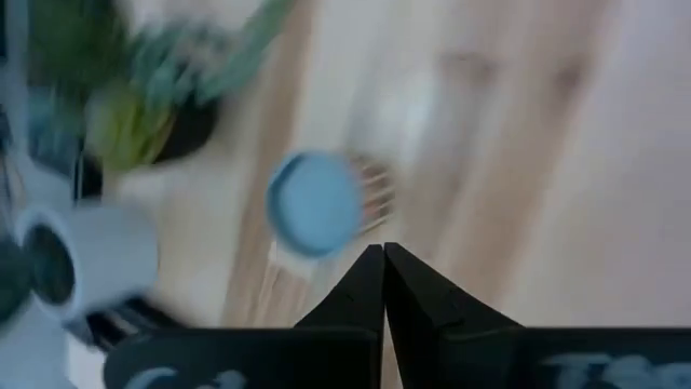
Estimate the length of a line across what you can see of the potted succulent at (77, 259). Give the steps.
Physical span ≈ 9.5 cm
Edges: (76, 208), (79, 316)
Span in the image = √((79 - 76)² + (316 - 208)²) = 108 px
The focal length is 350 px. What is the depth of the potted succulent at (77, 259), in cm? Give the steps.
Depth = focal length · physical span / span in the image = 350 · 9.5 / 108 = 30.8 cm
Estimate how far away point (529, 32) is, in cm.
19.5
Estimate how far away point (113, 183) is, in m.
0.365
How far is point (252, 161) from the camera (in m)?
0.286
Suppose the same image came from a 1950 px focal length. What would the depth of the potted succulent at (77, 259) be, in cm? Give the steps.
Depth = focal length · physical span / span in the image = 1950 · 9.5 / 108 = 171.5 cm
